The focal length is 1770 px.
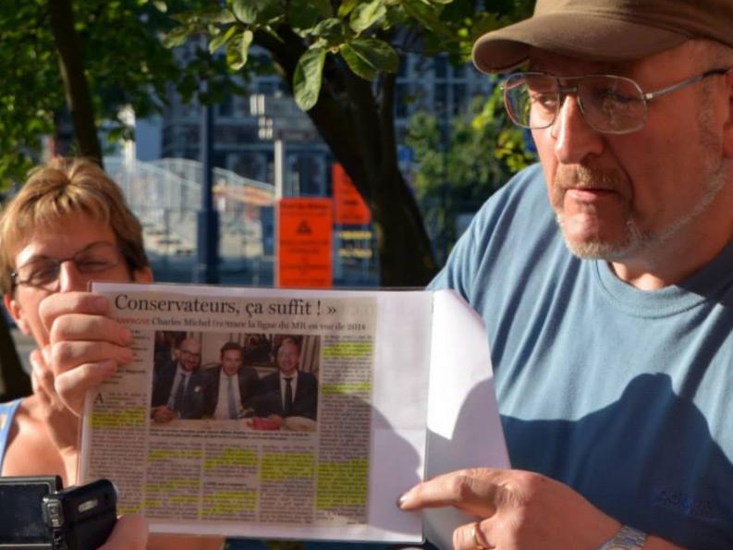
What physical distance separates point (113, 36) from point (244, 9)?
266 cm

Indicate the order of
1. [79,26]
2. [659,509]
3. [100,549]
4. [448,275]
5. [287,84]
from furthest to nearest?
[79,26] → [287,84] → [448,275] → [659,509] → [100,549]

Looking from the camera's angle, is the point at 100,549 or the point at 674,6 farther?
the point at 674,6

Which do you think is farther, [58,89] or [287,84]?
[58,89]

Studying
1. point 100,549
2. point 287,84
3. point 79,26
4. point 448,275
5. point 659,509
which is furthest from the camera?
point 79,26

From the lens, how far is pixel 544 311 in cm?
236

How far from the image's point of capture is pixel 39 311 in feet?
7.93

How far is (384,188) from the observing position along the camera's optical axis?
4375mm

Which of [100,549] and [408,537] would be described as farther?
[408,537]

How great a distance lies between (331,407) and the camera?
2188 millimetres

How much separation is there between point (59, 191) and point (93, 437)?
2.81 feet

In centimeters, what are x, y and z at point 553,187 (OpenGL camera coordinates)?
(24, 11, -222)

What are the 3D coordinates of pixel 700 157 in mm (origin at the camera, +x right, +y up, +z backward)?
(408, 144, -2152)

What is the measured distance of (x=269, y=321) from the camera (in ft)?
7.17

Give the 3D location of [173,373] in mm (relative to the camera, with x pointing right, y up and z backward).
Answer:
(-240, -124, -2215)

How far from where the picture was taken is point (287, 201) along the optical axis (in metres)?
17.9

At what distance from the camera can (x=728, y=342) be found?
2108mm

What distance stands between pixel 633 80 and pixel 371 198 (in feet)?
7.55

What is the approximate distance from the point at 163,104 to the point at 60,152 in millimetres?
413

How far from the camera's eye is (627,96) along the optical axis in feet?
7.08

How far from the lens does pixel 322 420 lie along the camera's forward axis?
219 centimetres

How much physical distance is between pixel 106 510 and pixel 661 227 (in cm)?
78

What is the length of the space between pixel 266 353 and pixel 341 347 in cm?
9
